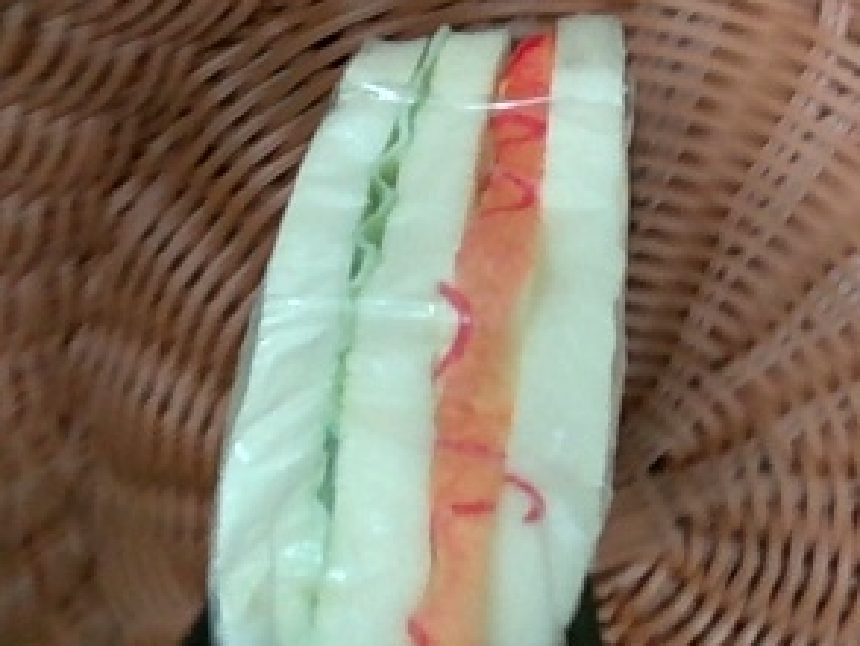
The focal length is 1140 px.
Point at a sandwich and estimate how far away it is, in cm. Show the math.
Pixel: (421, 515)
Opposite edges: (221, 461), (605, 511)
Size in pixels = sqrt((605 - 221)^2 + (511 - 461)^2) = 387 px
Physical size ≈ 4.9 cm
Distance from the camera = focal length * physical size / size in pixels = 1140 * 4.9 / 387 = 14.4 cm
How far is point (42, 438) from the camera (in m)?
0.238
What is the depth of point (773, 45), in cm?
20.3
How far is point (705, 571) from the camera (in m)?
0.227
